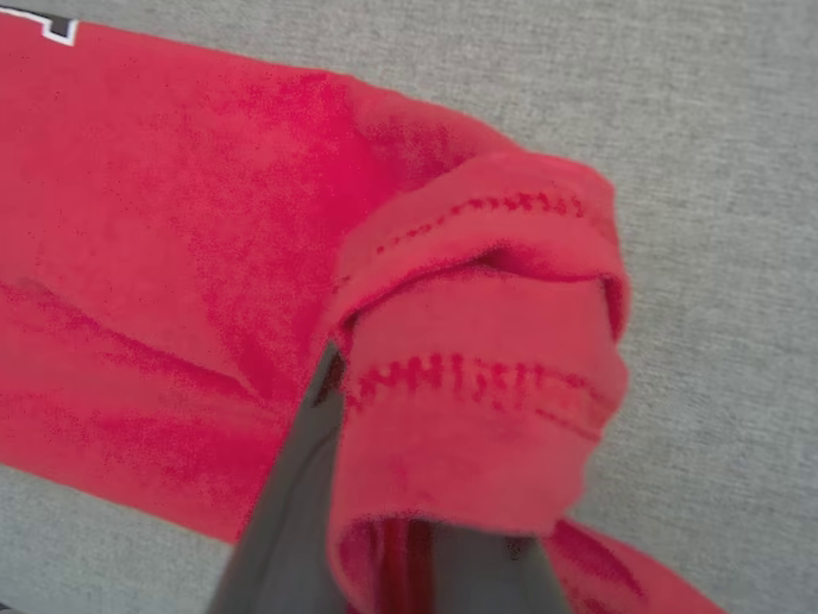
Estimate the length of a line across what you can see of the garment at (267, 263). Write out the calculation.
Actual size ≈ 14.4 cm
Edge pixels: (160, 516), (346, 78)
Size in the image = √((346 - 160)² + (516 - 78)²) = 476 px
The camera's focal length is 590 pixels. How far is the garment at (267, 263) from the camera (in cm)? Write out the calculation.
Distance from the camera = focal length · actual size / size in the image = 590 · 14.4 / 476 = 17.8 cm
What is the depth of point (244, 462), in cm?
17.1
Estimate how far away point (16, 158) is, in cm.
19.0
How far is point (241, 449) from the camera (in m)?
0.17
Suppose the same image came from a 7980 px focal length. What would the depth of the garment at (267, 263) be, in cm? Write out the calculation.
Distance from the camera = focal length · actual size / size in the image = 7980 · 14.4 / 476 = 241.4 cm
